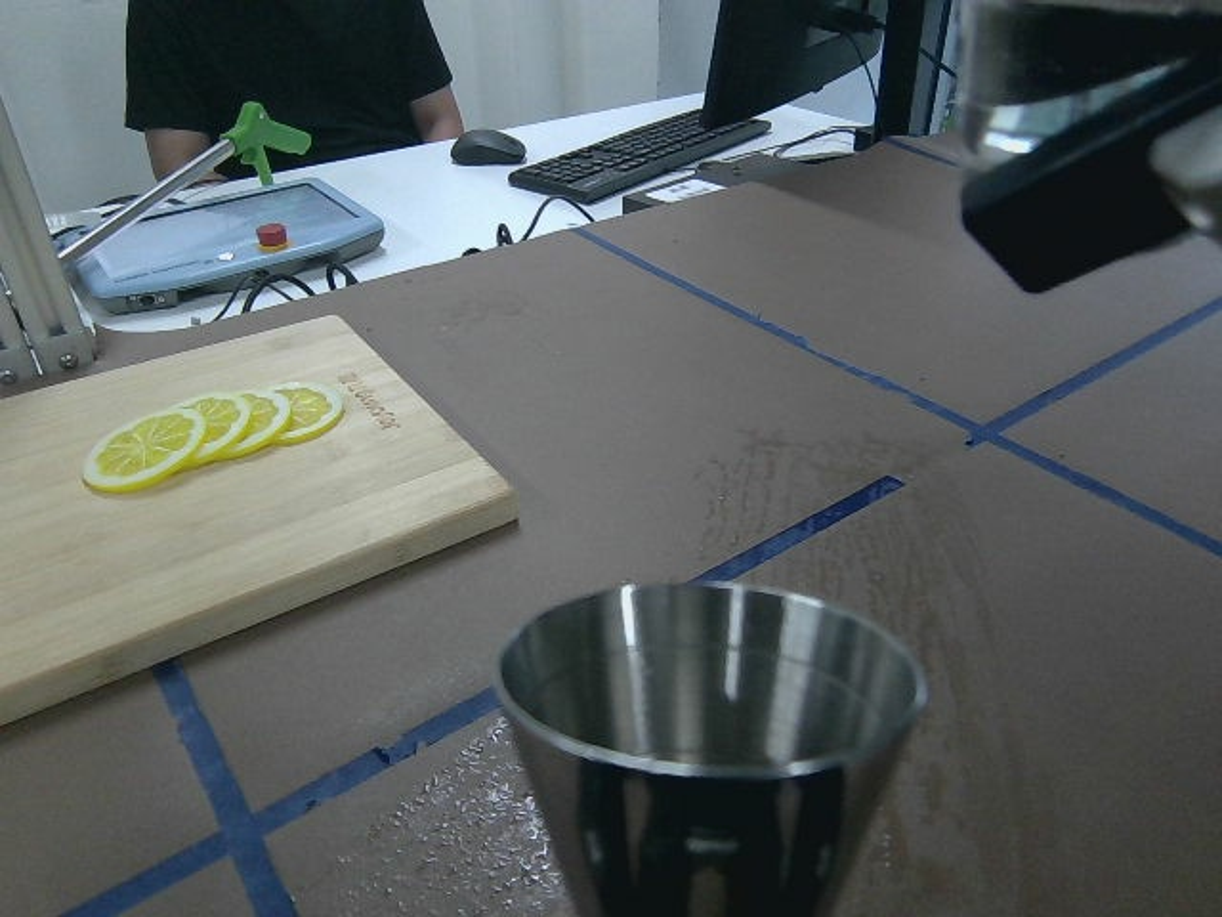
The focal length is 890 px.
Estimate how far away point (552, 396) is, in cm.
51.3
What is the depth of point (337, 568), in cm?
37.2
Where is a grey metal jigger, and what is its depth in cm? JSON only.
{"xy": [711, 734], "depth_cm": 13.4}
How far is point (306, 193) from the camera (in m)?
1.066
